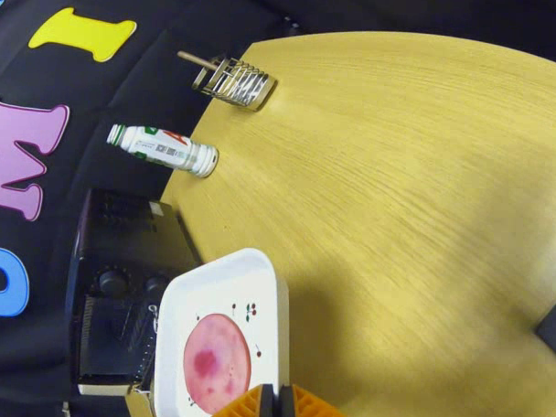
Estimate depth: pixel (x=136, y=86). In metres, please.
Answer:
~0.678 m.
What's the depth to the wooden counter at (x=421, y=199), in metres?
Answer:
~0.229 m.
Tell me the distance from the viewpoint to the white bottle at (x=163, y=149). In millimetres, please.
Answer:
~456 mm.
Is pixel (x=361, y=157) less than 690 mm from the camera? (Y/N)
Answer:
Y.
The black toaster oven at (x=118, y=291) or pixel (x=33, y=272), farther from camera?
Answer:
Pixel (x=33, y=272).
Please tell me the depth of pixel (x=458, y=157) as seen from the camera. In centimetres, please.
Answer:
~21.4 cm.
